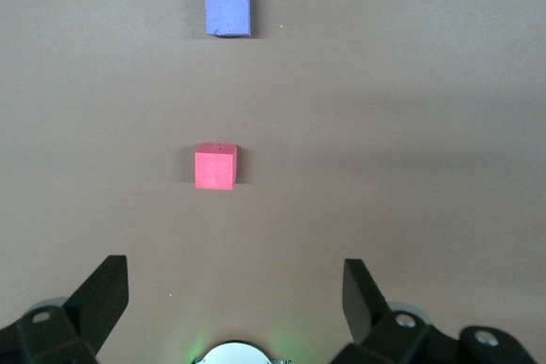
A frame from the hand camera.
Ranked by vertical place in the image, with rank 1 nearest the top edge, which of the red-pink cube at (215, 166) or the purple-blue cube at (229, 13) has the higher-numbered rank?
the red-pink cube
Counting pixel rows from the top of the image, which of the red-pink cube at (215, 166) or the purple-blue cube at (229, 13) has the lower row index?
the purple-blue cube
